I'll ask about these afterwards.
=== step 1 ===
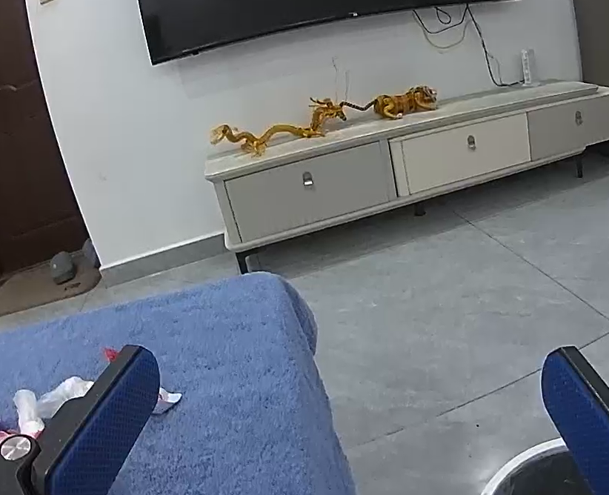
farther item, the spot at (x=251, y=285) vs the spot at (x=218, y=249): spot at (x=218, y=249)
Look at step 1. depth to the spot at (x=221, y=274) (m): 1.74
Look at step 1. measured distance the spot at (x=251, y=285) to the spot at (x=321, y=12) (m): 1.34
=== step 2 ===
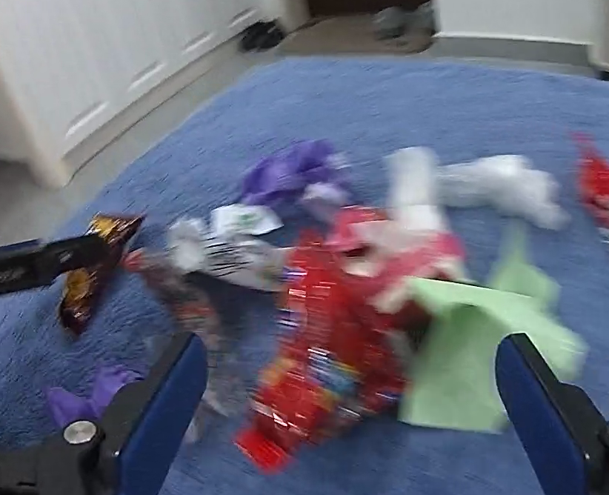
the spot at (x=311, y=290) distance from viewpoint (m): 0.17
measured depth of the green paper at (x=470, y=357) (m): 0.17
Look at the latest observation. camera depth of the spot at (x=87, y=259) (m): 0.24
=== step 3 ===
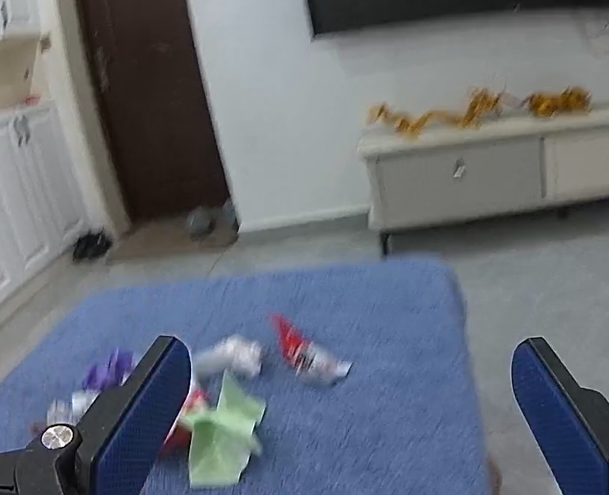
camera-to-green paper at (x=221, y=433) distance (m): 0.35
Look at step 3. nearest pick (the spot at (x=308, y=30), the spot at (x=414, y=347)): spot at (x=414, y=347)
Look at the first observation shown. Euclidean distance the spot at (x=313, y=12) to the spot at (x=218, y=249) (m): 1.02
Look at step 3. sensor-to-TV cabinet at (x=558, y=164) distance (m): 1.40
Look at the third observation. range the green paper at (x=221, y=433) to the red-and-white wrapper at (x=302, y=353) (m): 0.12
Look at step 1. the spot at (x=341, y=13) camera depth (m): 1.55
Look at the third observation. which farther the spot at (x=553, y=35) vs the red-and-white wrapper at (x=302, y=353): spot at (x=553, y=35)
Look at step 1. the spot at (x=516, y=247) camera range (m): 1.39
